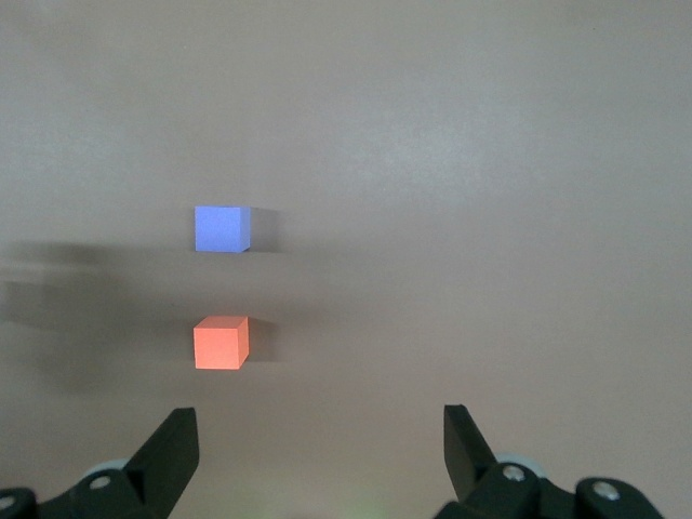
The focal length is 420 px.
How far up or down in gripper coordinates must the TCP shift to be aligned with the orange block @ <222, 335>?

Go 91 millimetres down.

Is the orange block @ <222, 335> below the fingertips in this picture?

No.

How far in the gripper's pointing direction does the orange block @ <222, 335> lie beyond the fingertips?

408 millimetres more.

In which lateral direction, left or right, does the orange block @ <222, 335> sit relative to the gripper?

Left, as far as I can tell.

